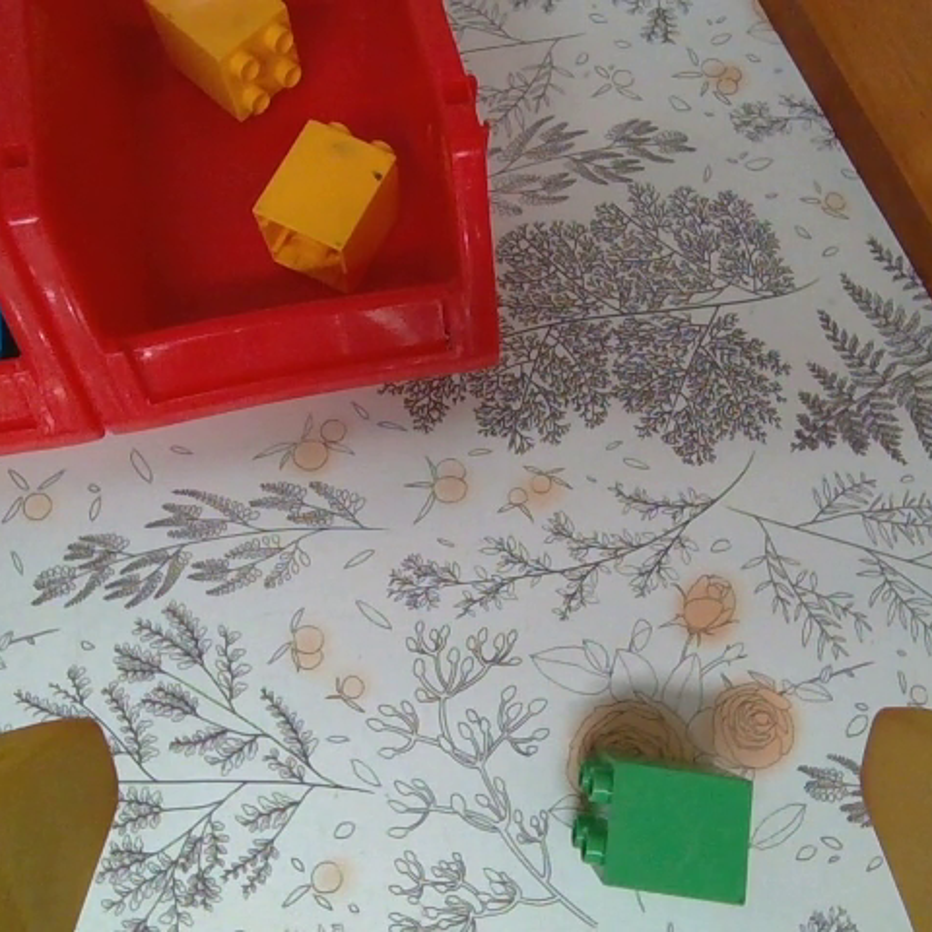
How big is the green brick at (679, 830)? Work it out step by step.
Actual size: about 4.8 cm
Edge pixels: (578, 815), (749, 841)
Size in the image = sqrt((749 - 578)^2 + (841 - 815)^2) = 173 px
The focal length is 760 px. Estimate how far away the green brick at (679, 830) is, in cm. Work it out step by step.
Depth = focal length * actual size / size in the image = 760 * 4.8 / 173 = 21.1 cm
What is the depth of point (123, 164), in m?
0.256
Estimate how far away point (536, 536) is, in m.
0.251
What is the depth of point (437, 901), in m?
0.223
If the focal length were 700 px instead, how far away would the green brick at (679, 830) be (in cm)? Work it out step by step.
Depth = focal length * actual size / size in the image = 700 * 4.8 / 173 = 19.4 cm
